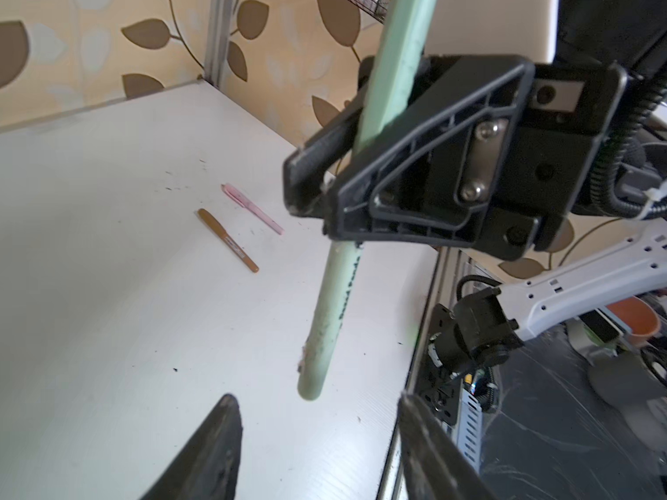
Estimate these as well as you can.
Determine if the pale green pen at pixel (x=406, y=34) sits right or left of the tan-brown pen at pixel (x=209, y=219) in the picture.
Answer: Right.
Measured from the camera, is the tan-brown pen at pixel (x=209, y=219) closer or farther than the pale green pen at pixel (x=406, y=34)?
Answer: Farther.
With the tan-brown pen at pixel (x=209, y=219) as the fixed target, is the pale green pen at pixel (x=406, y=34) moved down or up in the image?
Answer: Down.
